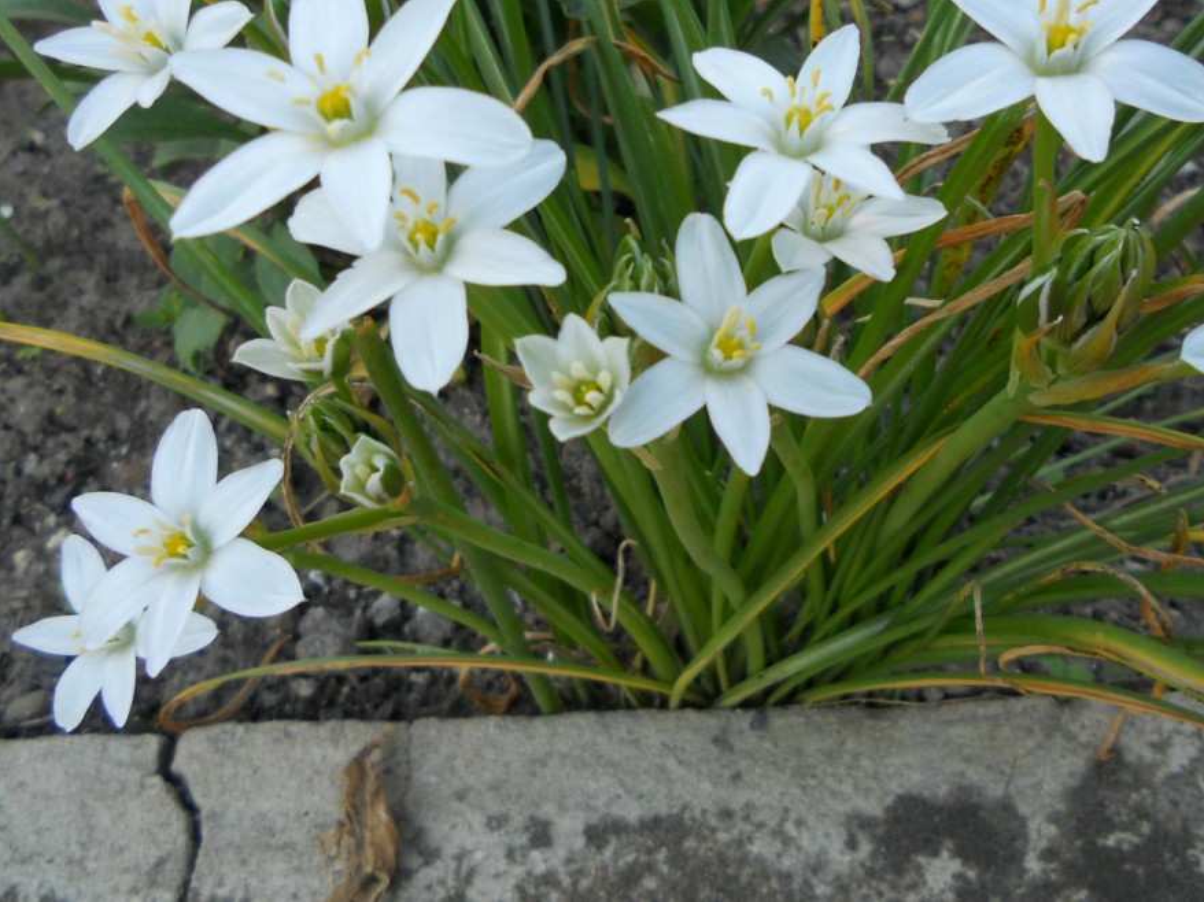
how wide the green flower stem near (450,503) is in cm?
0.3 centimetres
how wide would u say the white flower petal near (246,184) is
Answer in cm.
0.8 centimetres
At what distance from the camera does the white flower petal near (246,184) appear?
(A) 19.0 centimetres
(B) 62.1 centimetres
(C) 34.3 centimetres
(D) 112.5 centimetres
(A)
